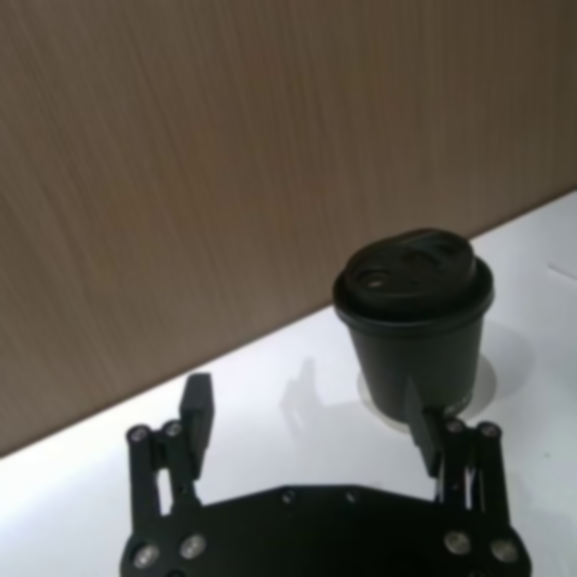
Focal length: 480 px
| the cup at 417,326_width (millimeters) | 80 |
